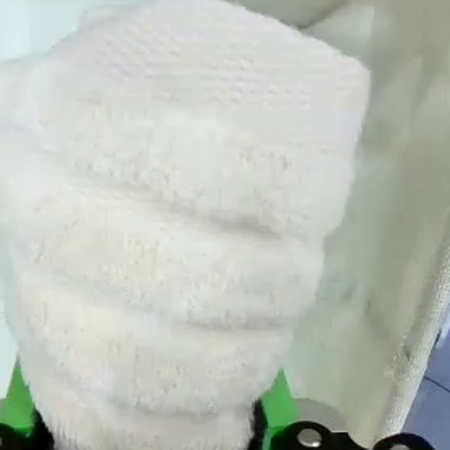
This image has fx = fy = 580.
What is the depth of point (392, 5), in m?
0.198
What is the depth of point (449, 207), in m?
0.176
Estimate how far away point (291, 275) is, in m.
0.106
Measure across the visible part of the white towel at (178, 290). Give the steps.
Physical span: about 6.0 cm
Endpoints: (0, 246), (297, 320)
Span in the image = sqrt((297 - 0)^2 + (320 - 246)^2) = 306 px
